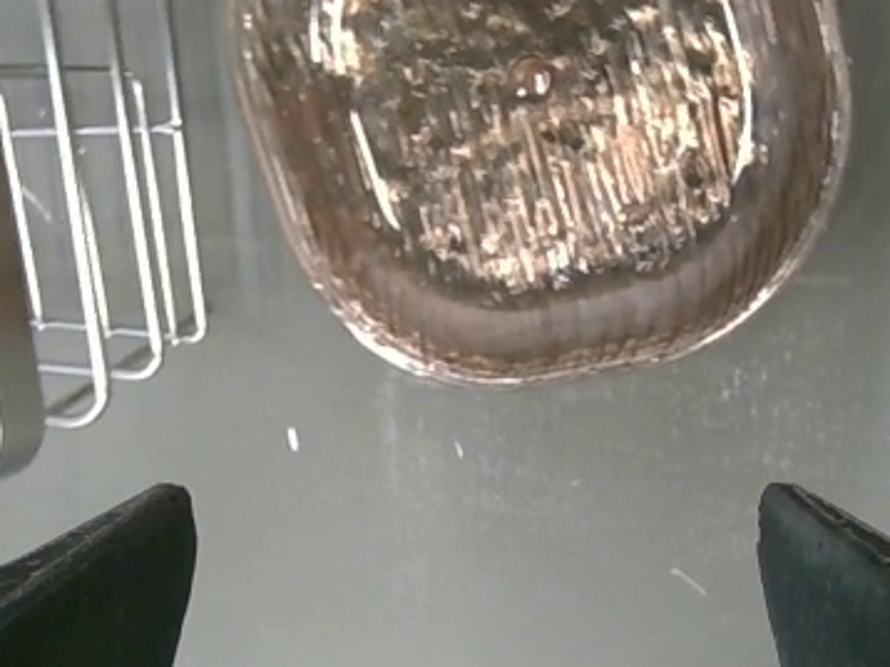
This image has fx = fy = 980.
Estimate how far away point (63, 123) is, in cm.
26.1
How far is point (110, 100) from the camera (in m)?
0.319
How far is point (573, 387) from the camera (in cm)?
27.8
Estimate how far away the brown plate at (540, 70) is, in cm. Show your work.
Real size ≈ 14.4 cm
Edge pixels: (245, 110), (834, 14)
Size in the image = sqrt((834 - 245)^2 + (110 - 14)^2) = 597 px
Distance from the camera = focal length * real size / size in the image = 980 * 14.4 / 597 = 23.6 cm
